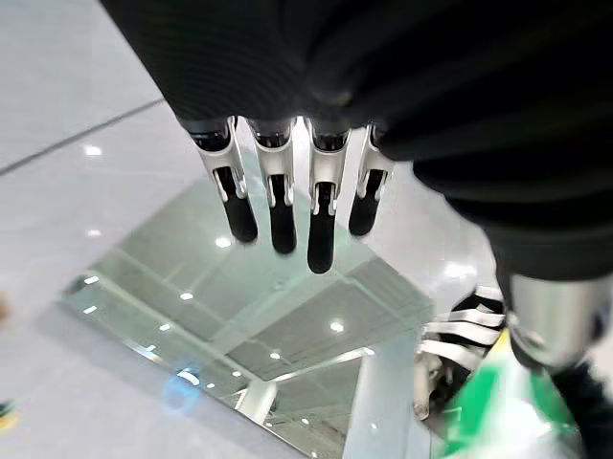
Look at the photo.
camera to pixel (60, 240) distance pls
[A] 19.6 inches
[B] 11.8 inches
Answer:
A
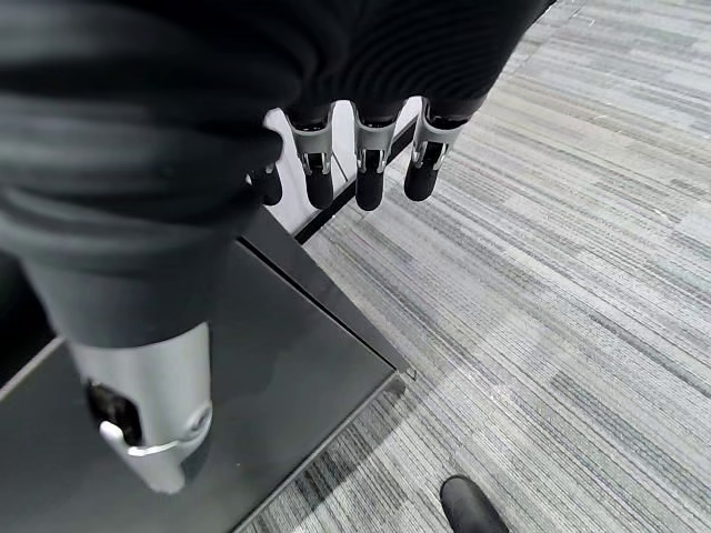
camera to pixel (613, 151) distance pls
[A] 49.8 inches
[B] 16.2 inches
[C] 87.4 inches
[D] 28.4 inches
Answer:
D
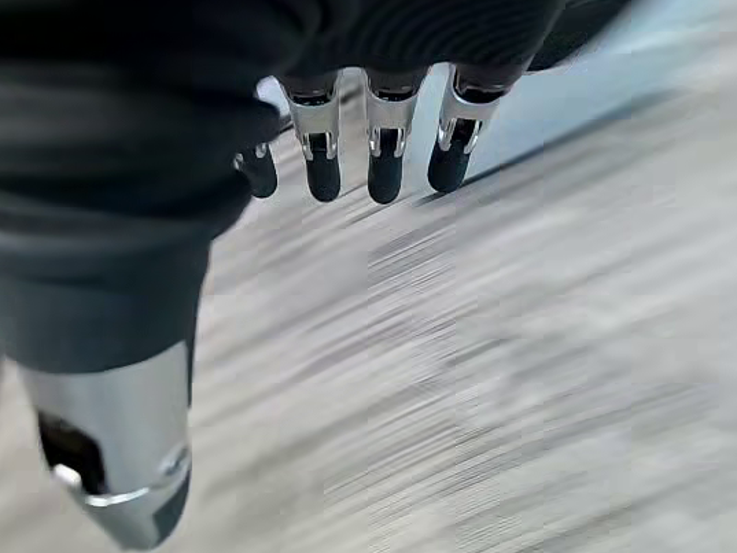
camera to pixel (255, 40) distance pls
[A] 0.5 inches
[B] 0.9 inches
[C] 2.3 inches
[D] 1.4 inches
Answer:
C
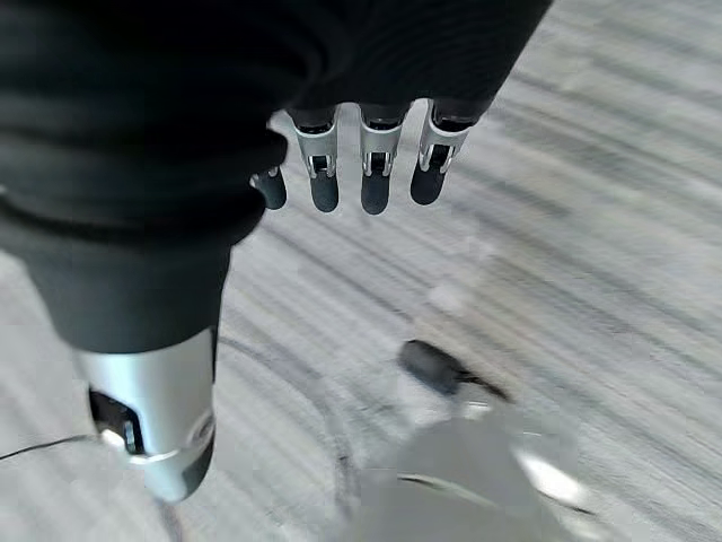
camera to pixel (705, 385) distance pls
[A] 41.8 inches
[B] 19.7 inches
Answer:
B
